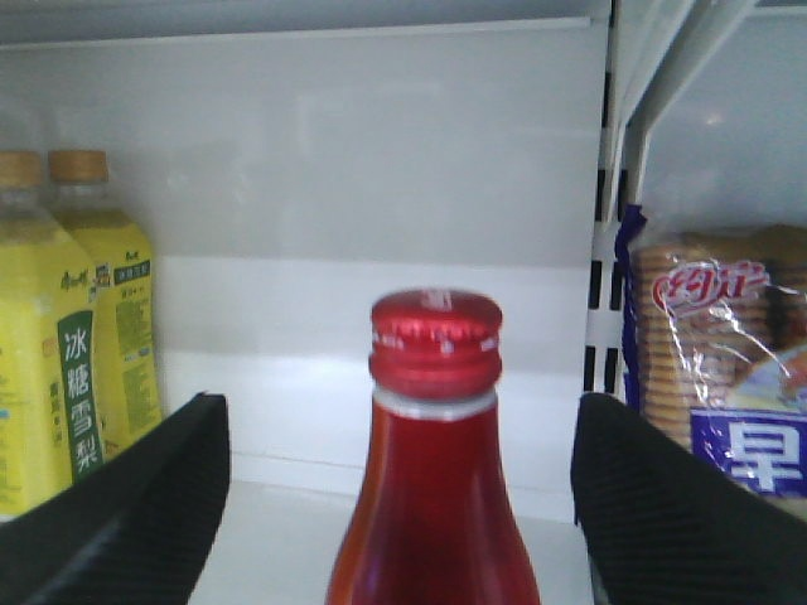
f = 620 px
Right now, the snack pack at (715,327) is 0.195 m from the gripper tips.
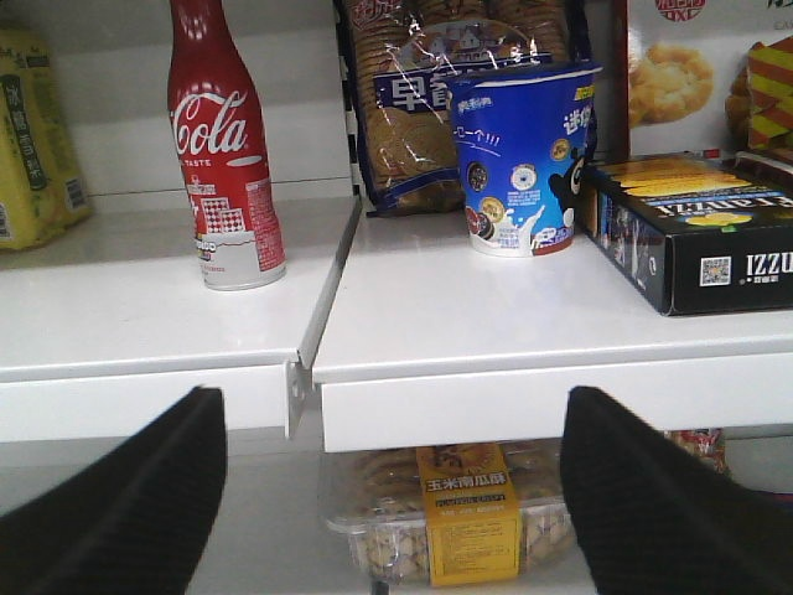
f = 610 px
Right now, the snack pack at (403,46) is 0.418 m from the gripper tips.
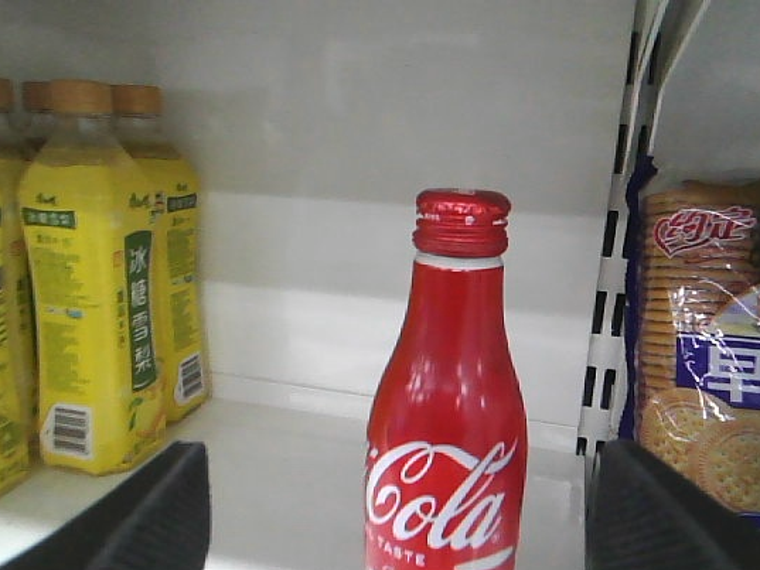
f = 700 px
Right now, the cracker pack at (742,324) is 0.263 m from the gripper tips.
